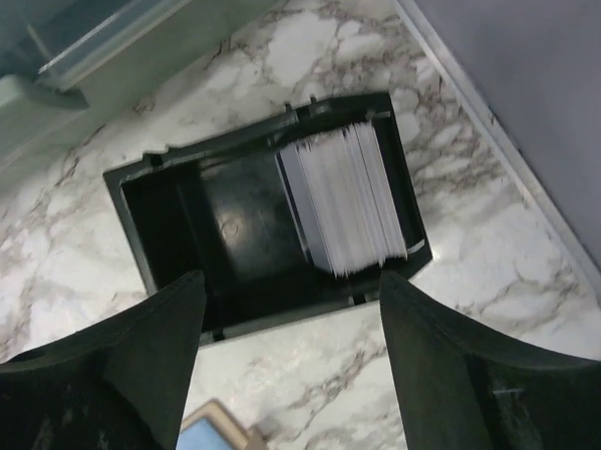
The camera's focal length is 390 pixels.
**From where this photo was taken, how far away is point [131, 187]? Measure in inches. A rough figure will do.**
Measured from the camera, point [131, 187] is 10 inches away.

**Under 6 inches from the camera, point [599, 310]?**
no

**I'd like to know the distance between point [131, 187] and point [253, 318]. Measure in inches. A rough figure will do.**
The direct distance between point [131, 187] and point [253, 318] works out to 4 inches.

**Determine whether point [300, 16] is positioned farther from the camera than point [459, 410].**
yes

